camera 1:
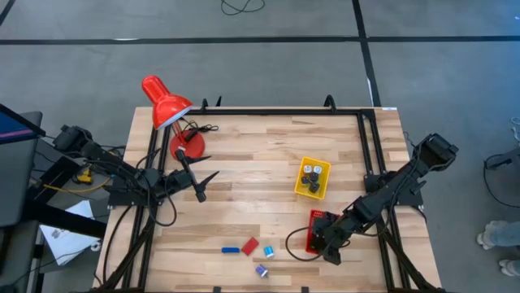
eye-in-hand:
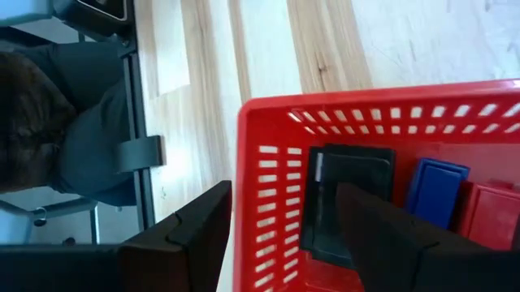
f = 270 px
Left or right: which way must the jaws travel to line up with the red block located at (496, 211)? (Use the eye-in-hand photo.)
Right
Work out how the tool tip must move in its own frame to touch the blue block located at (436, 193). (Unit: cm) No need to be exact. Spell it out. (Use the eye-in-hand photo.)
Six centimetres to the right, zero centimetres down, zero centimetres forward
